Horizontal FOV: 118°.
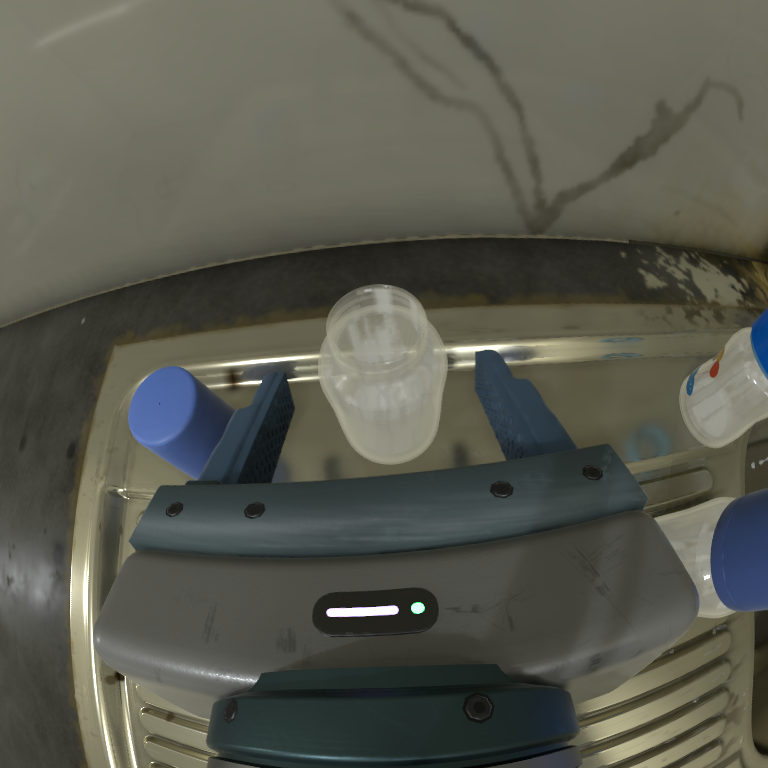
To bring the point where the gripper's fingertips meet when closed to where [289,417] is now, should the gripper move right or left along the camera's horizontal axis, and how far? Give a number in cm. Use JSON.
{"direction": "left", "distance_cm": 4.0}

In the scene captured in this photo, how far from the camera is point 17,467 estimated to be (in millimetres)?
205

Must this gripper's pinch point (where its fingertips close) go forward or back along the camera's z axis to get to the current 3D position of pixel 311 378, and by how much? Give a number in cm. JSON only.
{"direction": "forward", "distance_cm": 6.6}

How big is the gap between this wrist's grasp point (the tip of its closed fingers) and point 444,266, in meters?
0.13

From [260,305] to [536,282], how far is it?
19.9 centimetres

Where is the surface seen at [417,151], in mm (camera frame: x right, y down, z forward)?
(21, -148, 204)

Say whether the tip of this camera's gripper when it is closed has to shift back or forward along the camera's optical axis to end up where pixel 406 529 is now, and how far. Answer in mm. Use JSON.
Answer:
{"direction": "back", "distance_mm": 100}

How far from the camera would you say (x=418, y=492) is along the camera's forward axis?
7.2cm

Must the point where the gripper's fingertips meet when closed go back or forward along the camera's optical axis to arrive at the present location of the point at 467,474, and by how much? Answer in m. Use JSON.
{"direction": "back", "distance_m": 0.090}

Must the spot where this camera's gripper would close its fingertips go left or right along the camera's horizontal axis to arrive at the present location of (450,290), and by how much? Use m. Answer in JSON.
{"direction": "right", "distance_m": 0.046}

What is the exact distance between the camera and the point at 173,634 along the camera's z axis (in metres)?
0.04

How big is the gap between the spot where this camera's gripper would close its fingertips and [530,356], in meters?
0.11

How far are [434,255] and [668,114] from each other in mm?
211

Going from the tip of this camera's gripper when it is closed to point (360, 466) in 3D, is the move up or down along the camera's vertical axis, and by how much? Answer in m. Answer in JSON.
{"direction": "down", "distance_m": 0.047}

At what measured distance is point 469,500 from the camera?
6.8 cm

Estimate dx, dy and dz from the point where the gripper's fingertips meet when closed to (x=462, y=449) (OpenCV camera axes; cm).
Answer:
(4.5, 3.8, 3.9)

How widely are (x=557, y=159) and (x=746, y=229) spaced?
246 mm

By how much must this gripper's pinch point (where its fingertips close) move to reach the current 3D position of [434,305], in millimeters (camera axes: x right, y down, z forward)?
(34, -50, 76)

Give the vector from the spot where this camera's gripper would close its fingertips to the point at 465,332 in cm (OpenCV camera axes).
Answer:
(5.2, -3.0, 6.2)

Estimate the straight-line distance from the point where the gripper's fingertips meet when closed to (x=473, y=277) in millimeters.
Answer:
130
